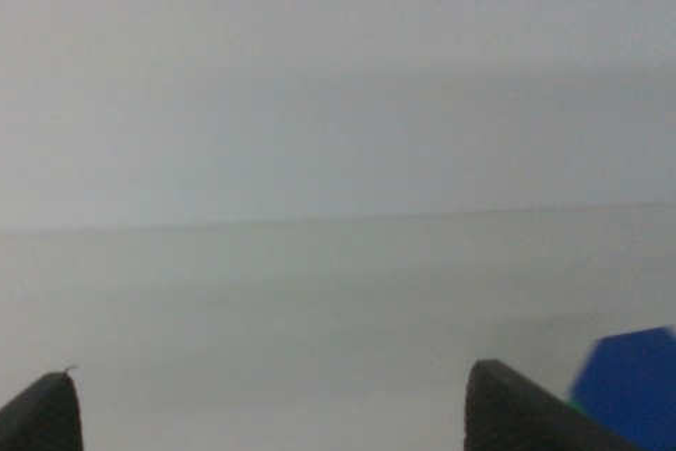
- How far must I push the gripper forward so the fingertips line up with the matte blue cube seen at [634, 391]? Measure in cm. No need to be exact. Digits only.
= 18
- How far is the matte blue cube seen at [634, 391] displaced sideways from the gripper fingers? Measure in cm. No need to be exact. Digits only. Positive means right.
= +20
